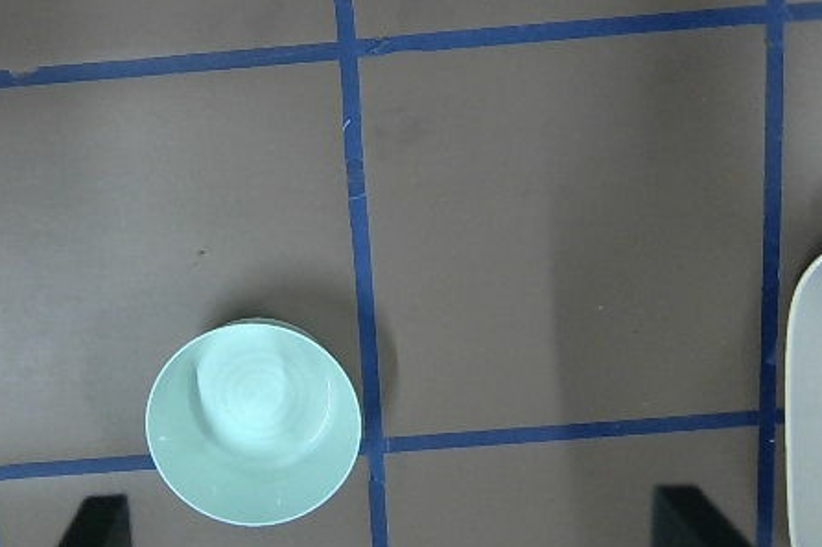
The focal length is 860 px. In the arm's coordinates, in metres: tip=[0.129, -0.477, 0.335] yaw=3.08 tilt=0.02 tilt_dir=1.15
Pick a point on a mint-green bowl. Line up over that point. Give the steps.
Mint-green bowl: at (251, 407)
Spot straight below the gripper: (351, 234)
Gap right in the picture ≈ -0.061 m
Gap up in the picture ≈ -0.104 m
Picture right, in the arm's axes = (cos(yaw), sin(yaw)) = (cos(3.08), sin(3.08)) = (-0.998, 0.062)
Picture up, in the arm's axes = (-sin(yaw), cos(yaw)) = (-0.062, -0.998)
Move = gap right × picture right + gap up × picture up = -0.061 × (-0.998, 0.062) + (-0.104) × (-0.062, -0.998) = (0.067, 0.100) m
Goal = tip + move = (0.129, -0.477) + (0.067, 0.100) = (0.196, -0.377) m
Length of the move = √(0.067² + 0.100²) = 0.120 m
Lined up already (within 0.02 m)? 0.120 ≥ 0.02, so no
